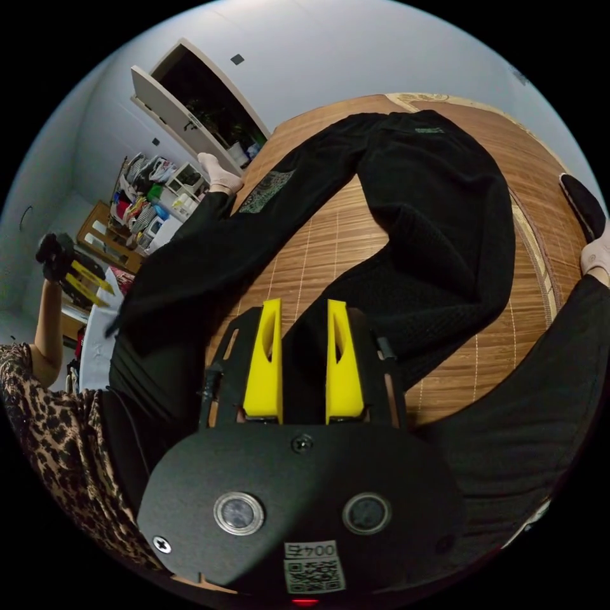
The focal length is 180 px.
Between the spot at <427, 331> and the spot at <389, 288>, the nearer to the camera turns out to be the spot at <427, 331>.
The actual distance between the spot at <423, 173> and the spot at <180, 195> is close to 292 centimetres.
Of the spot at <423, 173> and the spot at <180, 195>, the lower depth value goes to the spot at <423, 173>.
